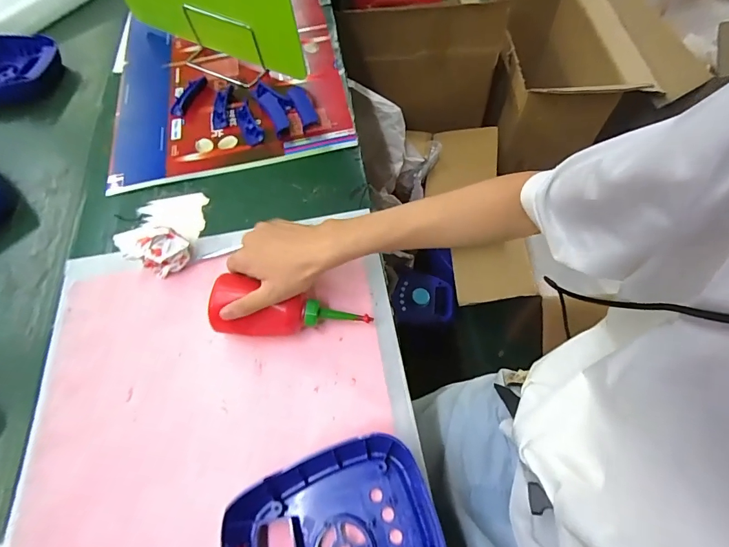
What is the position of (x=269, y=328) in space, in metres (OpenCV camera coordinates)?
(-0.102, 0.059, 0.431)

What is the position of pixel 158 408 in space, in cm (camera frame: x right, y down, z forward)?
(-22.3, 14.6, 43.5)

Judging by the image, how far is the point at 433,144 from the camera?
1102 millimetres

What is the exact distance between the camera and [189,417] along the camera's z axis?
429mm

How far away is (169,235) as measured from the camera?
0.487 m

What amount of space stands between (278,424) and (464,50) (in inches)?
43.03

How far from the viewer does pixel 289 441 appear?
0.408m

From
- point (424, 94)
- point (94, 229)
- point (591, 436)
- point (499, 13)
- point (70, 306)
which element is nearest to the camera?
point (591, 436)

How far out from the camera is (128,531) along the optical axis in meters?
0.379

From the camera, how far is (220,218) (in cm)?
54.8

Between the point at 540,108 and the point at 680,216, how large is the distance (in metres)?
0.899

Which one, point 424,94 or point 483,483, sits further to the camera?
point 424,94

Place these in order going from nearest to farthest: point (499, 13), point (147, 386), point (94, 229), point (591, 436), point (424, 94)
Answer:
point (591, 436)
point (147, 386)
point (94, 229)
point (499, 13)
point (424, 94)

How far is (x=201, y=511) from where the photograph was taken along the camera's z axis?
1.261ft

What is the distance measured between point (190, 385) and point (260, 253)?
172 millimetres

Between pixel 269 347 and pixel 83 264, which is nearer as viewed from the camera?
pixel 269 347

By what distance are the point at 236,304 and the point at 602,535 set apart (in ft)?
1.243

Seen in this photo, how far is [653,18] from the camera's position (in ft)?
3.980

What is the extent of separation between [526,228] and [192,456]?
1.351 feet

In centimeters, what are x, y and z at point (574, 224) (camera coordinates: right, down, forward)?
(18.1, -4.2, 34.5)

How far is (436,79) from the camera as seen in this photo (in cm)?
116.6

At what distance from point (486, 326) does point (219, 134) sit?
0.936 metres

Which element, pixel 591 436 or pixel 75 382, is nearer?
pixel 591 436
